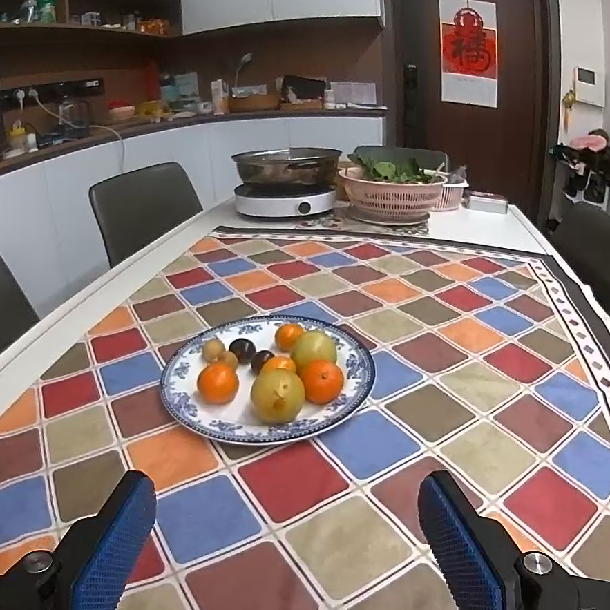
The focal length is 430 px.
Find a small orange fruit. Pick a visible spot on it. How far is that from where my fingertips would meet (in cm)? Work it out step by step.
Where the fingertips would meet: pixel (290, 477), depth: about 12.9 cm
Small orange fruit: pixel (324, 380), depth: about 38.2 cm
Ahead = object depth - fingertip depth = 38.2 - 12.9 = 25.3 cm
Right of the fingertips: about 3.2 cm
Down from the fingertips: about -1.8 cm
Distance = sqrt(ahead^2 + right^2 + down^2) = sqrt(25.3^2 + 3.2^2 + (-1.8)^2) = 25.6 cm
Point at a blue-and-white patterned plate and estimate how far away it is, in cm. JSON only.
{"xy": [232, 424], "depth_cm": 37.1}
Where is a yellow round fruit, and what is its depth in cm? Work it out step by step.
Position in the image: (278, 389)
Opposite edges: (277, 369), (277, 423)
Span in the image = 423 - 369 = 54 px
Actual span: about 4.6 cm
Depth = focal length * actual span / span in the image = 430 * 4.6 / 54 = 36.6 cm
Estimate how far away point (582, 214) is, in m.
0.760
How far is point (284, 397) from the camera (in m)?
0.354
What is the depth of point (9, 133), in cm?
117.5
